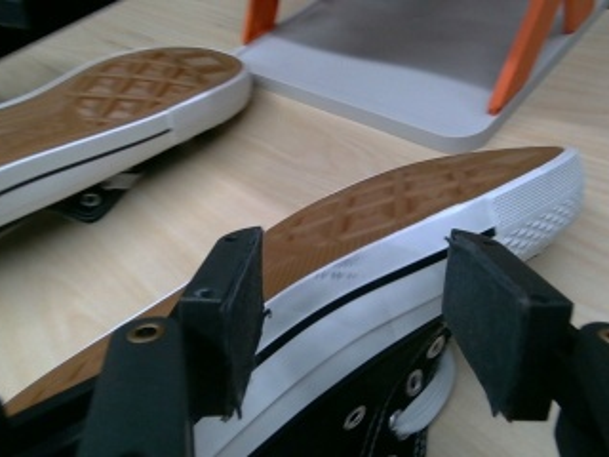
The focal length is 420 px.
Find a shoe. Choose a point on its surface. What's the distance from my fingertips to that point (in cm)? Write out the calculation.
Where the fingertips would meet: at (346, 252), depth ≈ 11.2 cm
Shoe: at (4, 158), depth ≈ 21.7 cm
Forward = object depth - fingertip depth = 21.7 - 11.2 = 10.5 cm
Right of the fingertips ≈ -17.2 cm
Down from the fingertips ≈ -4.3 cm
Straight-line distance = √(forward² + right² + down²) = √(10.5² + (-17.2)² + (-4.3)²) = 20.6 cm
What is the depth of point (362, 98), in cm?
28.5
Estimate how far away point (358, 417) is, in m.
0.13
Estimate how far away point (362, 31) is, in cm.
34.8
